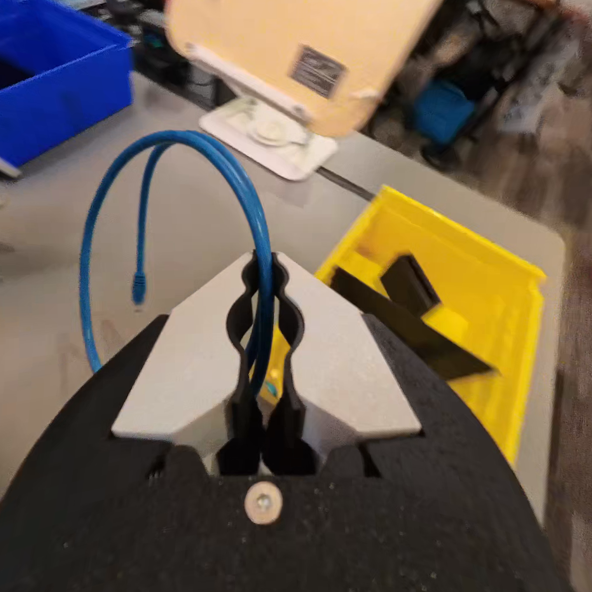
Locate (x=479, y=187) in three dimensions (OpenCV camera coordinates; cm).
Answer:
(102.3, -62.2, 185.3)

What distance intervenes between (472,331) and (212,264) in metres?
0.354

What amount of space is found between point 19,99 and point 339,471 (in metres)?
0.546

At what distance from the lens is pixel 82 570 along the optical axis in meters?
0.042

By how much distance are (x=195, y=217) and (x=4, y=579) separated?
0.445 m

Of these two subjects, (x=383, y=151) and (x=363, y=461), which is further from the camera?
(x=383, y=151)

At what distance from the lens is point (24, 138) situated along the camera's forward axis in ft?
1.295

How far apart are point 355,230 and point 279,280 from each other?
256mm

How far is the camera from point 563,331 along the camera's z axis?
1.430 metres

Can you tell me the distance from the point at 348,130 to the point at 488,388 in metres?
0.342

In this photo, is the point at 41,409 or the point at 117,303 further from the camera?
the point at 117,303

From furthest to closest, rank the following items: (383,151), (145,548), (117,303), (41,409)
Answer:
(383,151) > (117,303) > (41,409) > (145,548)

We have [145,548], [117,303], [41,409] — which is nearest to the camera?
[145,548]

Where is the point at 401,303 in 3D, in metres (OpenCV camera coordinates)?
(0.137, 0.009, 0.429)

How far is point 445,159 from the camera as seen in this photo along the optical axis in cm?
191.4

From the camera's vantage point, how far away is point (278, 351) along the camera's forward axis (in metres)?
0.307

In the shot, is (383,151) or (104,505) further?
(383,151)

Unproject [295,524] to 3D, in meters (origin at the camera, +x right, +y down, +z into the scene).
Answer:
(0.000, 0.034, 0.048)

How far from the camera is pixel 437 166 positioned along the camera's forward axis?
187.5 cm

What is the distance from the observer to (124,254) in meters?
0.387

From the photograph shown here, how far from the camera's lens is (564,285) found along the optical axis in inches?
62.35

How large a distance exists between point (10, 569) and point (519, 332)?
41.7 cm

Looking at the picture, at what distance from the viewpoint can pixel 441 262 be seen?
436 millimetres
